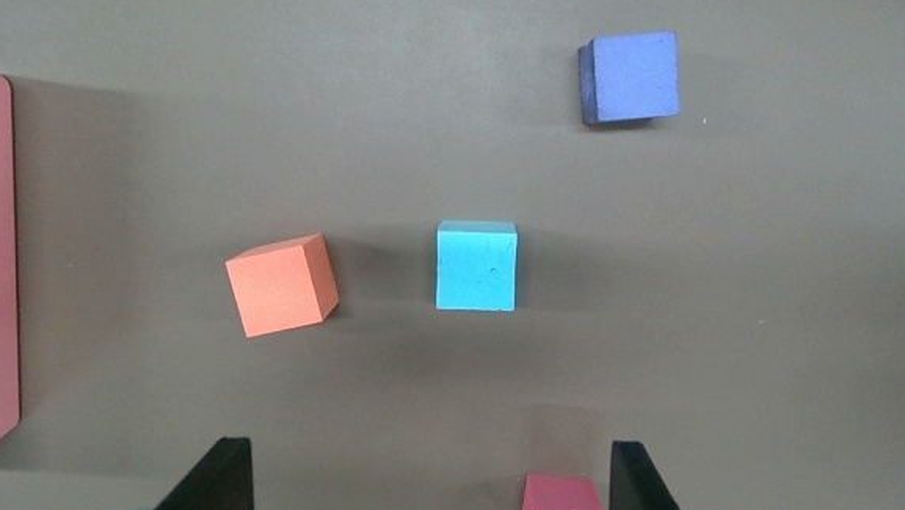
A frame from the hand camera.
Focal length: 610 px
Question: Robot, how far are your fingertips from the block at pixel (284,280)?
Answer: Approximately 0.310 metres.

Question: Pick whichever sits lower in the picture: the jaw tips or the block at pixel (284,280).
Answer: The jaw tips.

